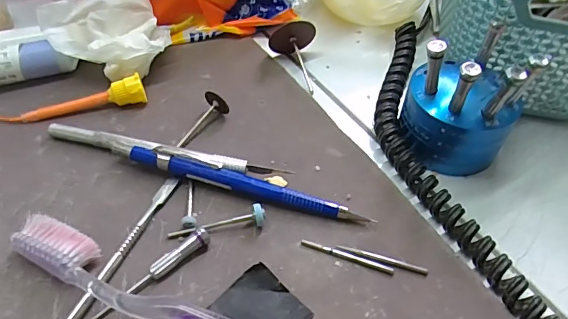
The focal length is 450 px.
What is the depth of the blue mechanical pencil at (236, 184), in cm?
23.0
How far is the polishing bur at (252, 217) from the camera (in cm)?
21.4
